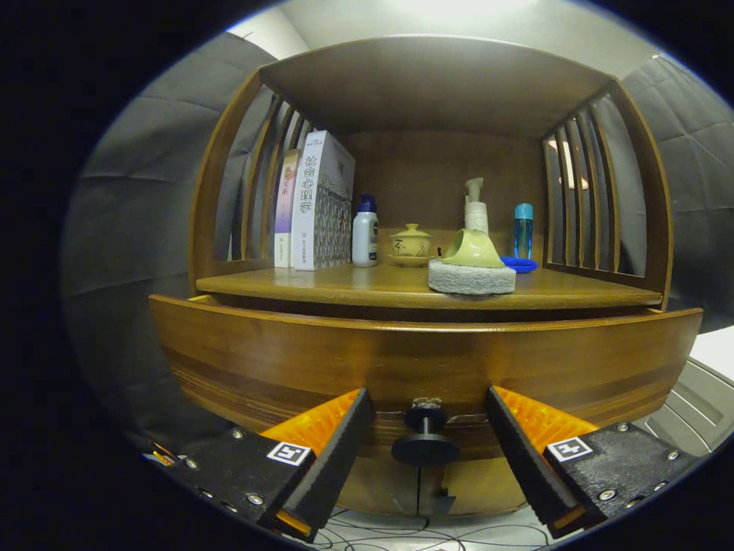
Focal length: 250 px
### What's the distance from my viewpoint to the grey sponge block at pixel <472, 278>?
6.9 inches

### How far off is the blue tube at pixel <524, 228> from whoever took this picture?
15.3 inches

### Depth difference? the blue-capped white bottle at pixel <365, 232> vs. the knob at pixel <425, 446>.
12.2 inches

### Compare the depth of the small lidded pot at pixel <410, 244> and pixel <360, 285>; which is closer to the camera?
Pixel <360, 285>

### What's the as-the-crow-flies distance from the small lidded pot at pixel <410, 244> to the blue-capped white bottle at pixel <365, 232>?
3.0 inches

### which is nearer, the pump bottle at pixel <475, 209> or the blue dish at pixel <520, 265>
The blue dish

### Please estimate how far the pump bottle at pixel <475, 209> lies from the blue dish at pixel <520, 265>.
5.9 inches

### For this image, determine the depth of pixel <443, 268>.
7.5 inches

